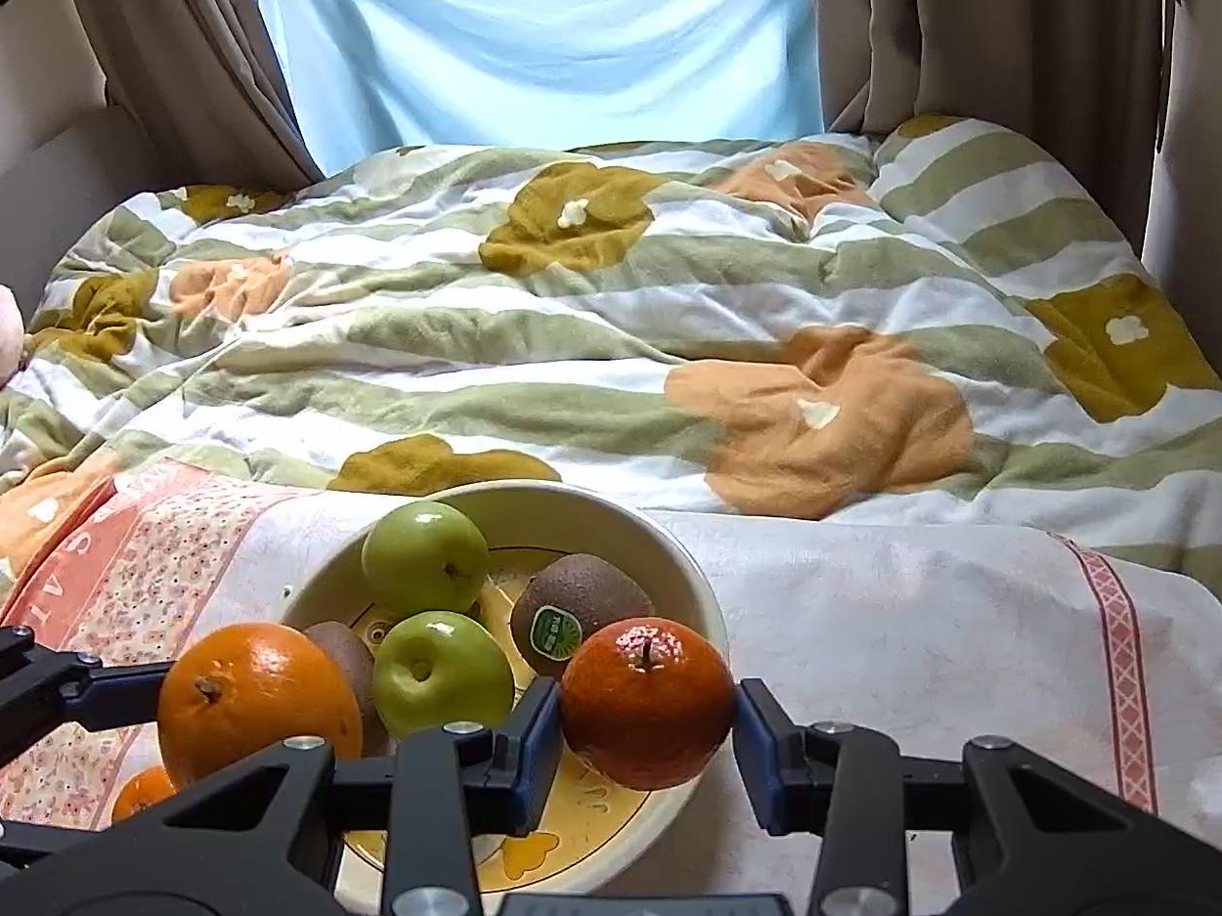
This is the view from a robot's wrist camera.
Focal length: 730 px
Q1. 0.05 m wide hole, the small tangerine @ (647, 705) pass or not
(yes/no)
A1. Yes.

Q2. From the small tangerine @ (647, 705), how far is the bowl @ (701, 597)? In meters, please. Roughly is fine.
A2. 0.15

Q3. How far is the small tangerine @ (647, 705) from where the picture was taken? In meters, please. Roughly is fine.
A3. 0.13

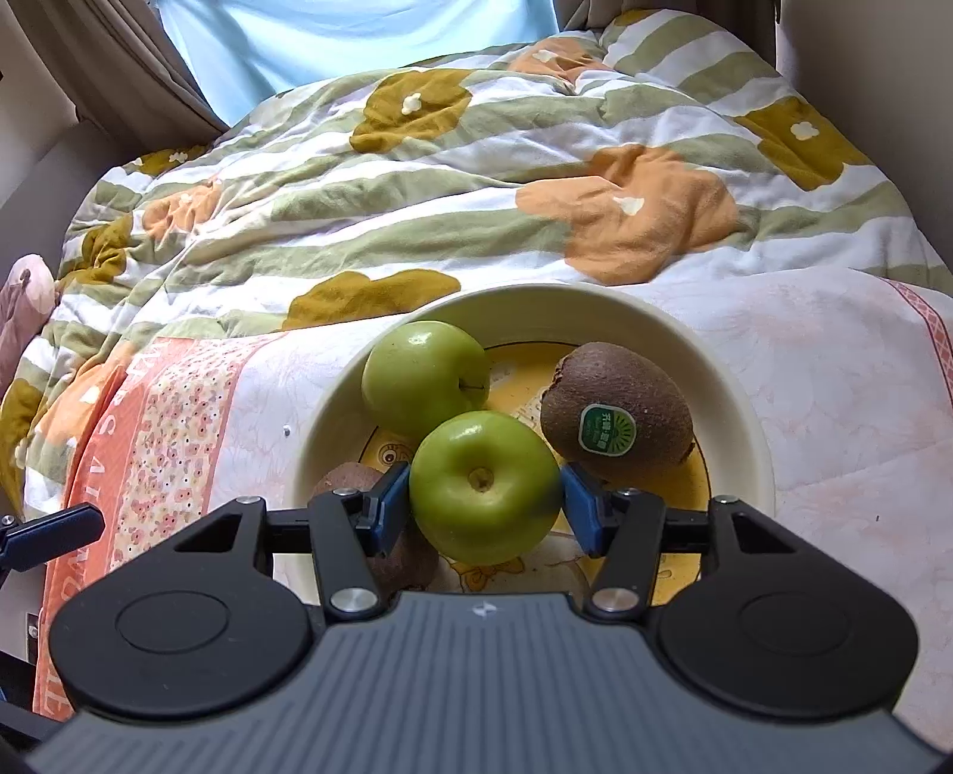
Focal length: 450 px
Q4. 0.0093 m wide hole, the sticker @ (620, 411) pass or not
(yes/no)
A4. No.

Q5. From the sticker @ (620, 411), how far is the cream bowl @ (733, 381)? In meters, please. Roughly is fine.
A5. 0.05

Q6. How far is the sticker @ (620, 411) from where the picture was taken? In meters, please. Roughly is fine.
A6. 0.15

